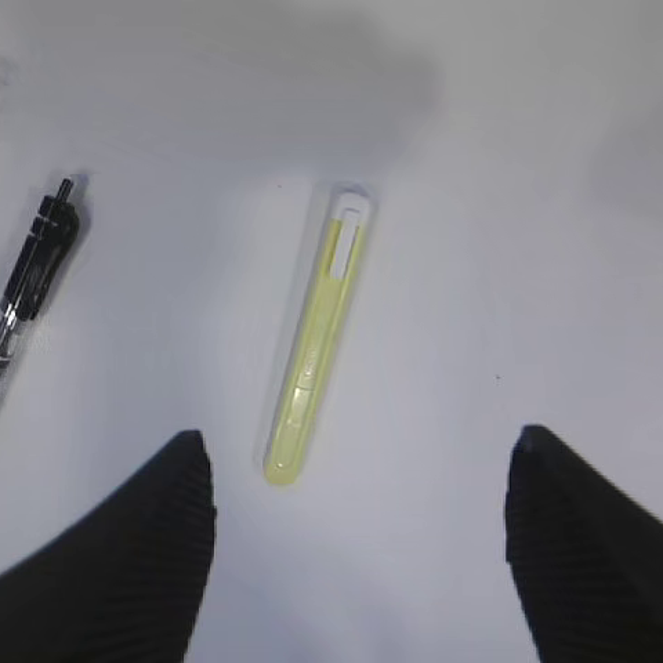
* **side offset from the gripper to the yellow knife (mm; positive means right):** -14
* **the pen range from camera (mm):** 269
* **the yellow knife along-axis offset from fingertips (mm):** 150
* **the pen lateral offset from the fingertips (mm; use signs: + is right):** -134
